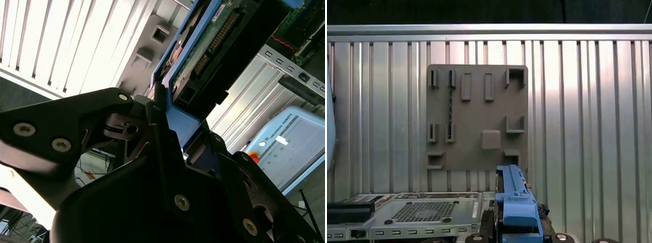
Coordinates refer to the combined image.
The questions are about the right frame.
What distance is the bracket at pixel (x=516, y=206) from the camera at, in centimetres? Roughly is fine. 13 centimetres
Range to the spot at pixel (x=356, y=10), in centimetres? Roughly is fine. 134 centimetres
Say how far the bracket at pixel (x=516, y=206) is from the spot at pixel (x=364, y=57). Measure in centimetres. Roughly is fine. 50 centimetres
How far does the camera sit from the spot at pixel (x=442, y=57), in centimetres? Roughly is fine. 50 centimetres
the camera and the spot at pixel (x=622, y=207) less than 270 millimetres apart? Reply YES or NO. NO
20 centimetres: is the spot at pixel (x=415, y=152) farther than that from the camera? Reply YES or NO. YES
